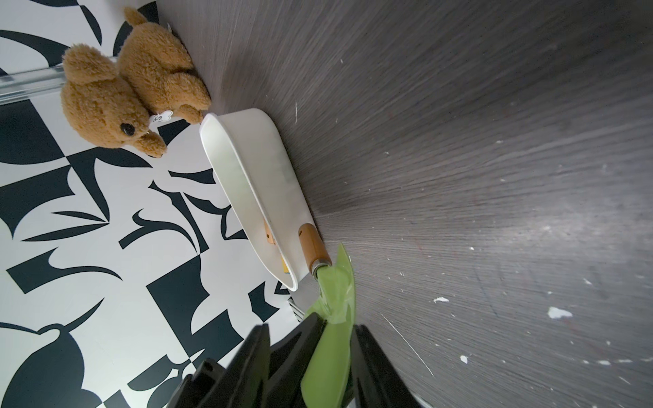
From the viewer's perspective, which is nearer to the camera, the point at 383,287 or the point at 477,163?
the point at 477,163

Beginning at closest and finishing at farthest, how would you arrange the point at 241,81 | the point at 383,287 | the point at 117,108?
1. the point at 383,287
2. the point at 241,81
3. the point at 117,108

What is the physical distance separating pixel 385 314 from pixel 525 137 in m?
0.243

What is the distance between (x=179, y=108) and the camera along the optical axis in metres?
0.498

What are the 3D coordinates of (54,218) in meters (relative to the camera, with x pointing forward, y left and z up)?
(0.513, 0.585, -0.026)

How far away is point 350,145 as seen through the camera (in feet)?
0.655

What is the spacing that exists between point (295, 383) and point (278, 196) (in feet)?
0.573

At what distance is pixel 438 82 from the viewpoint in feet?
0.409

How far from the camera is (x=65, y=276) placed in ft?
1.688

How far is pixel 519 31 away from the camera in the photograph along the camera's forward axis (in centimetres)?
9.3

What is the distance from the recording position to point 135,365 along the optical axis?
558 millimetres

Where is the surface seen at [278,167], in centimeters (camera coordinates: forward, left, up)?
(27.3, 4.3, 4.3)

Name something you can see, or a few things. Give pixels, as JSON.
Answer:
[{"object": "brown handle", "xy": [313, 247]}]

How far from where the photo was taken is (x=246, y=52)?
0.263m

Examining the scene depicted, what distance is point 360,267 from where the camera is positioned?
286 millimetres

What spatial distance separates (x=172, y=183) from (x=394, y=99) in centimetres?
64.0

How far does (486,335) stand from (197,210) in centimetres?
65.6

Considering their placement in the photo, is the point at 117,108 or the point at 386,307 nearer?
the point at 386,307
